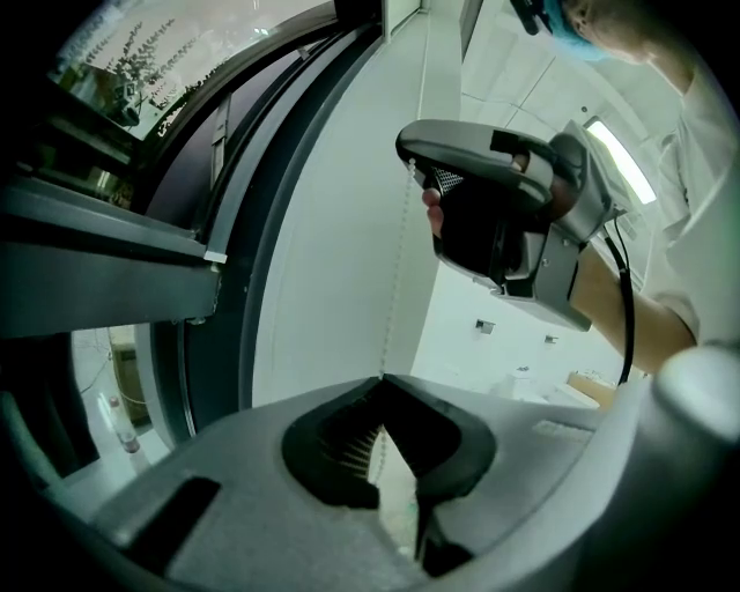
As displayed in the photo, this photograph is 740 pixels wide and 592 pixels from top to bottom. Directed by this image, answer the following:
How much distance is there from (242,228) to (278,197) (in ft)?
0.20

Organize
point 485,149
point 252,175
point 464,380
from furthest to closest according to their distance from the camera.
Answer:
point 464,380 > point 252,175 > point 485,149

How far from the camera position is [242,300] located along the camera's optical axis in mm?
189

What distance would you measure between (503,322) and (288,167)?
2136 mm

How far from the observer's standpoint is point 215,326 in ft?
0.61

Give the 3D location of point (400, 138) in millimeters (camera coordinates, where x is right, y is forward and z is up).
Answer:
(19, 96, 109)

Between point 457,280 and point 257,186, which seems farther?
point 457,280

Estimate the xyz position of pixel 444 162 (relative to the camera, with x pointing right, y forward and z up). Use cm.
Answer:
(4.6, 9.3, 8.7)

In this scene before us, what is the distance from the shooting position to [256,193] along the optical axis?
186 mm

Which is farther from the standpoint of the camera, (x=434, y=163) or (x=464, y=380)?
(x=464, y=380)

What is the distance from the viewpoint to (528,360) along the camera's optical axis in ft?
5.00

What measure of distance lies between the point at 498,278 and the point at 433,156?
0.320ft

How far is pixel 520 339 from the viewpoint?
62.06 inches

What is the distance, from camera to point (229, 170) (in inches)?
5.64

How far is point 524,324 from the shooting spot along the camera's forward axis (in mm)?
1590

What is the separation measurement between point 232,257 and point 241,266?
19mm

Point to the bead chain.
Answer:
(396, 281)

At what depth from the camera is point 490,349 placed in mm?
1608
